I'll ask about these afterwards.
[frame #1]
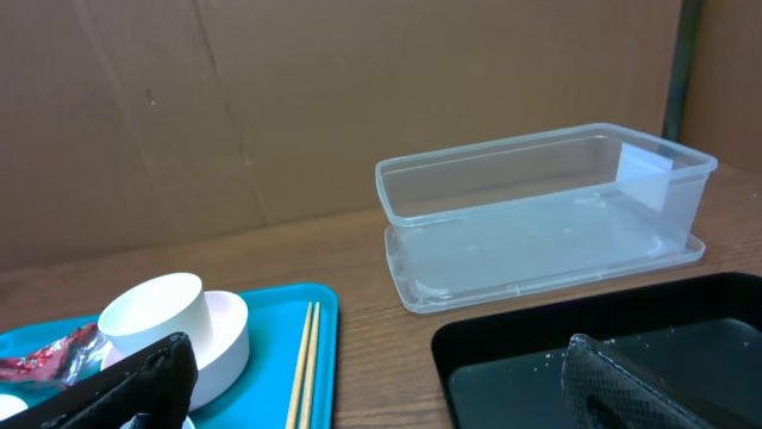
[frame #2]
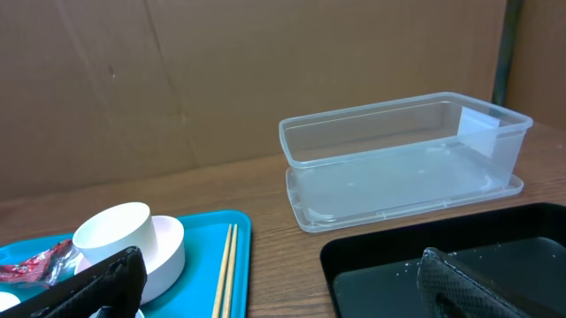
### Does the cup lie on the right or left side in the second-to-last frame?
left

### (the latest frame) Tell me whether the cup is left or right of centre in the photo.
left

